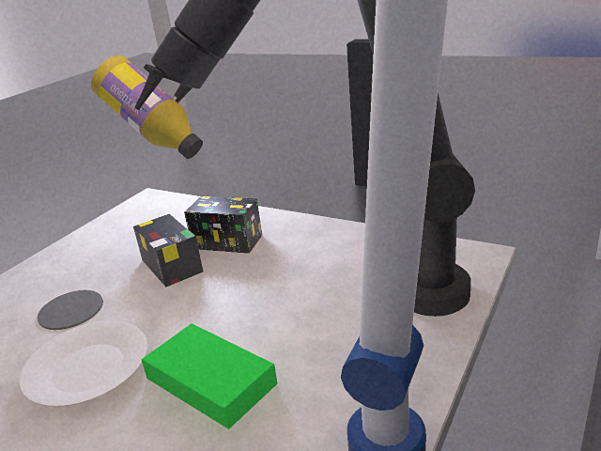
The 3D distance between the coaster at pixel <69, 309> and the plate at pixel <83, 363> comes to 6 inches.
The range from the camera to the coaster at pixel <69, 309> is 36 inches.
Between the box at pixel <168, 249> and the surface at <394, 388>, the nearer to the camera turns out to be the surface at <394, 388>.
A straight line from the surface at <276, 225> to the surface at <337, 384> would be 18 inches long.
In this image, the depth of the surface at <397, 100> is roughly 16 inches.
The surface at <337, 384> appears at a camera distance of 28 inches.
